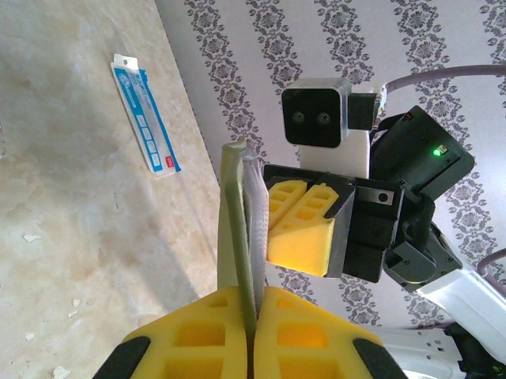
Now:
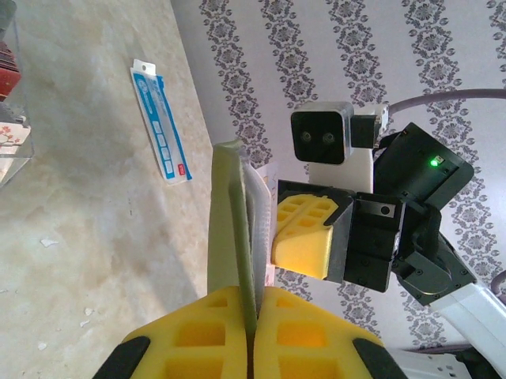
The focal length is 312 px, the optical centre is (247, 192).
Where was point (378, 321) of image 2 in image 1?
[376, 303]
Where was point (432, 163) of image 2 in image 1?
moved
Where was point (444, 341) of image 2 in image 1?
[442, 319]
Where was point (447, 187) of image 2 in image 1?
moved
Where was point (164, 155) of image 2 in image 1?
[151, 149]
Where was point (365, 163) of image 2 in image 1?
moved
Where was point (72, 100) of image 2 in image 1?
[50, 98]
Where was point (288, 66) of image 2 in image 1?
[274, 53]
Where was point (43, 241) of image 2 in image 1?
[25, 236]
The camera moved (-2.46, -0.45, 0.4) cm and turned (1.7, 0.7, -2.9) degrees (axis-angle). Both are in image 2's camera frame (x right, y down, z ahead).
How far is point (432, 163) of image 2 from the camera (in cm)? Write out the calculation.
Match in image 1: it moved, so can't triangulate
Depth by eye ≈ 26.1 cm
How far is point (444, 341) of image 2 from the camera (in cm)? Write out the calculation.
Match in image 1: (442, 319)
Lens distortion: small
Without the rotation = (442, 319) rotated by (-1.7, -0.7, 2.9) degrees = (432, 339)
Parallax in x = 432 - 444 = -12 px
Pixels from centre = 432 - 247 = 185 px
Depth = (focal length · move right - pixels from centre · move ahead) / parallax = (312 · (-2.46) - 185 · 0.4) / (-12) = (-767.52 - 74) / (-12) = -841.52 / (-12) = 70.1 cm
